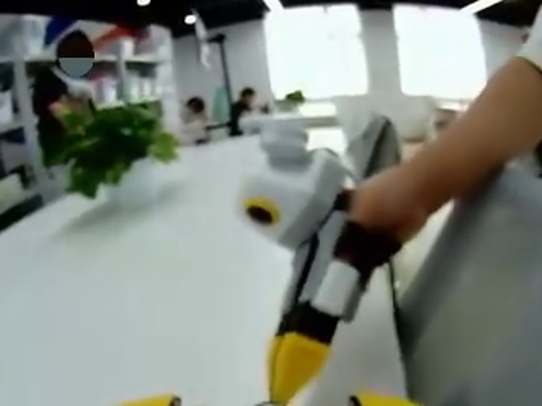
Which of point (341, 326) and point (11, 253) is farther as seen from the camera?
point (11, 253)

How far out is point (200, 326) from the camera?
1.137 feet

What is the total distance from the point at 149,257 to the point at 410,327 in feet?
1.409

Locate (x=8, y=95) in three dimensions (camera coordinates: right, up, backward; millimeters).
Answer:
(-1875, 878, -1695)

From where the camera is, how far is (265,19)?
488.4 centimetres

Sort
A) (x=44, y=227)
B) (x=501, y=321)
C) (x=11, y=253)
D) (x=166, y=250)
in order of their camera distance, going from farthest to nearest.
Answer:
(x=44, y=227) > (x=11, y=253) > (x=166, y=250) > (x=501, y=321)

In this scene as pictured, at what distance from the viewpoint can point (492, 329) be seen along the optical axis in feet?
0.656

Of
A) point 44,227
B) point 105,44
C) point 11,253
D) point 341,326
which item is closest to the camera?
point 341,326

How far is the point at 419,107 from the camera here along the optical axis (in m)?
4.815

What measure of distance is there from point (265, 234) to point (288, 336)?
0.309 ft

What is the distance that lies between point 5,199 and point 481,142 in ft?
8.784

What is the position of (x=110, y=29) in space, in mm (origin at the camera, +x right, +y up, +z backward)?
(-2032, 2357, -3439)

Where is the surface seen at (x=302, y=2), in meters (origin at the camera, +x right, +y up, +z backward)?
(0.551, 3.428, -4.721)

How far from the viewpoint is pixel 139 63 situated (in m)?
3.641

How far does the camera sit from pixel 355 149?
1072 mm

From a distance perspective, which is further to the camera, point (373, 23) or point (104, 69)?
point (373, 23)

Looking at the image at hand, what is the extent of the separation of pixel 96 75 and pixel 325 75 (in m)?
3.437

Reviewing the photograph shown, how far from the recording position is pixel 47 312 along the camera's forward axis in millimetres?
390

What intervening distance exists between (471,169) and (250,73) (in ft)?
17.818

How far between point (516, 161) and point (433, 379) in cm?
21.3

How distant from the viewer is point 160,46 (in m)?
4.131

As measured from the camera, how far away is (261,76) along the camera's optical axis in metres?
5.175

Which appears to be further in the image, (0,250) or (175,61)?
(175,61)
